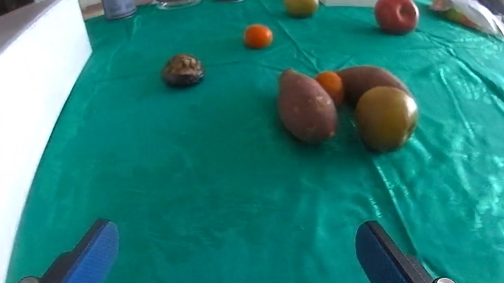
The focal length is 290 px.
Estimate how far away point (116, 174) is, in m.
0.206
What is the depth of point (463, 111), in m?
0.237
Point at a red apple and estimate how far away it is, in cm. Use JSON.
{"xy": [396, 13], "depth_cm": 34.3}
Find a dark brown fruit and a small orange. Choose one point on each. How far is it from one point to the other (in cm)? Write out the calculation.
Dark brown fruit: pixel (182, 69), depth ≈ 27.3 cm
Small orange: pixel (331, 85), depth ≈ 22.9 cm
Gap across the image ≈ 13.0 cm
Depth gap = 27.3 − 22.9 = 4.4 cm
Straight-line distance = √(gap across the image² + depth gap²) = √(13.0² + 4.4²) = 13.7 cm
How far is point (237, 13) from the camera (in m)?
0.451
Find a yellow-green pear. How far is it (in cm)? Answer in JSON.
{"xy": [301, 2], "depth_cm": 40.3}
